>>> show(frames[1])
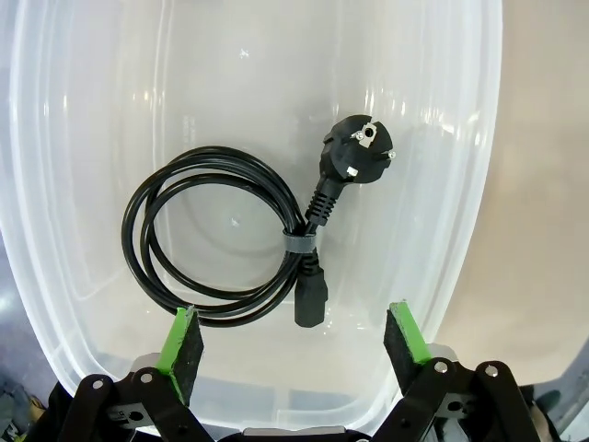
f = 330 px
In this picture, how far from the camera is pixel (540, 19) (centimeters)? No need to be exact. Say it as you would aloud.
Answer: seventeen centimetres
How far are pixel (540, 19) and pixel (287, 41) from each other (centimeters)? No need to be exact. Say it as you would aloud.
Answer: twenty centimetres
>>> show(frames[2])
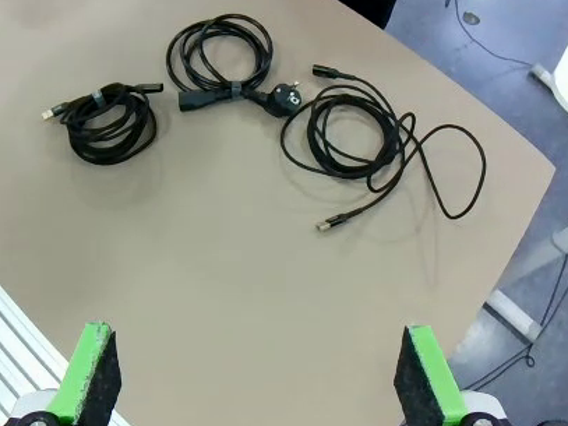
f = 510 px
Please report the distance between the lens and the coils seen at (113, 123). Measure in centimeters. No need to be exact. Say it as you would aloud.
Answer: fifty-five centimetres
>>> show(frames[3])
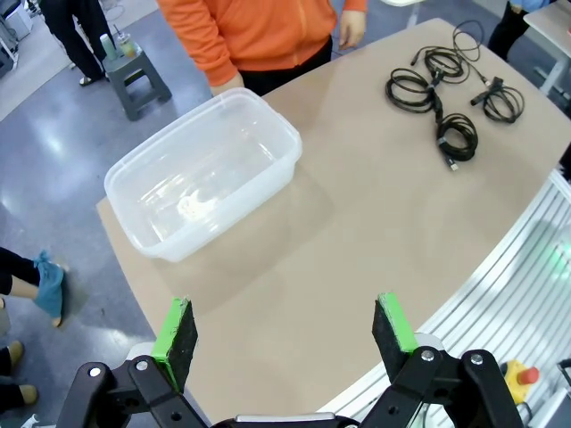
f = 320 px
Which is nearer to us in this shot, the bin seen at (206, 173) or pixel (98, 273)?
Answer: the bin seen at (206, 173)
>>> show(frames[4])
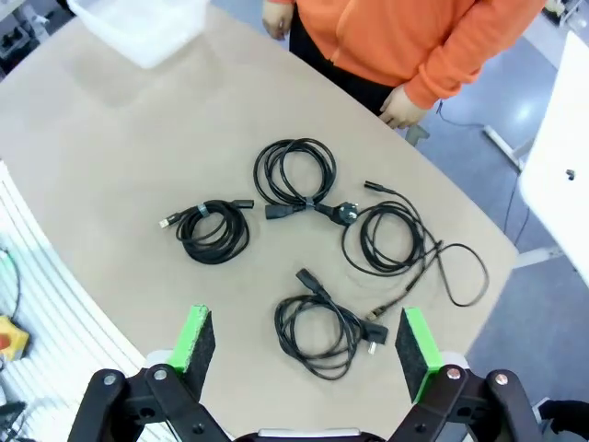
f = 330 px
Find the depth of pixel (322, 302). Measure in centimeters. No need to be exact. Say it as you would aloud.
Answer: fifty-one centimetres
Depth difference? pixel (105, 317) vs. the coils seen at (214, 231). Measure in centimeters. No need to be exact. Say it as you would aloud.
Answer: nine centimetres
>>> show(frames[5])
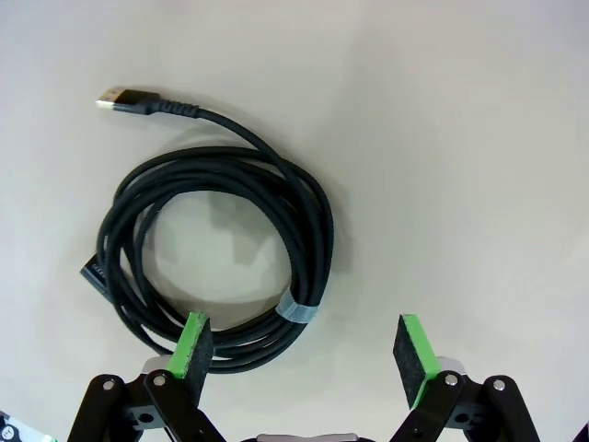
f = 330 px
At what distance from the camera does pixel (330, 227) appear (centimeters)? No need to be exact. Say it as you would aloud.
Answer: sixteen centimetres
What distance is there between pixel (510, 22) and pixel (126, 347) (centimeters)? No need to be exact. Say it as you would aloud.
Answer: thirty-two centimetres
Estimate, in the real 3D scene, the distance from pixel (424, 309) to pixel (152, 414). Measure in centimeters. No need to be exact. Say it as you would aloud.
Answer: sixteen centimetres
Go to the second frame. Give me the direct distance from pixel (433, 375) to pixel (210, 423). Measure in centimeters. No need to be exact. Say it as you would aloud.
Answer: forty-two centimetres
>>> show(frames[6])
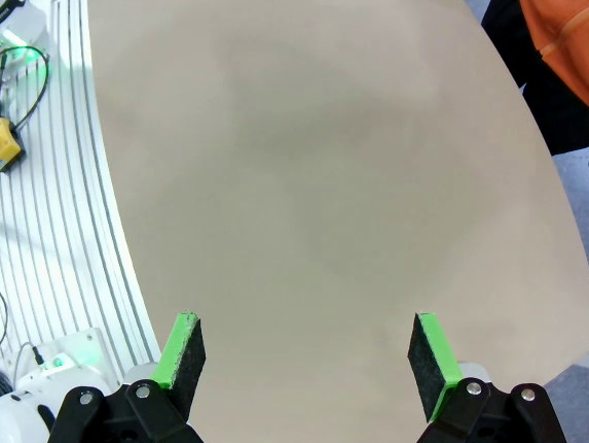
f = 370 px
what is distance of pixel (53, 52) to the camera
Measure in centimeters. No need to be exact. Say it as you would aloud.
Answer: sixty-five centimetres
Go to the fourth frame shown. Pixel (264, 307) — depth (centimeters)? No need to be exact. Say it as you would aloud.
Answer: fifty-one centimetres
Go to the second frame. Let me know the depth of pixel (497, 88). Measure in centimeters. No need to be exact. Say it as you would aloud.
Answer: one hundred eighty-one centimetres
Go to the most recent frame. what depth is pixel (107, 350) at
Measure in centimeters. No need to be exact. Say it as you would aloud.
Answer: fifty-four centimetres
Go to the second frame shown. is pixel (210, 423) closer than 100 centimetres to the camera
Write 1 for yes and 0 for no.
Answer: 1
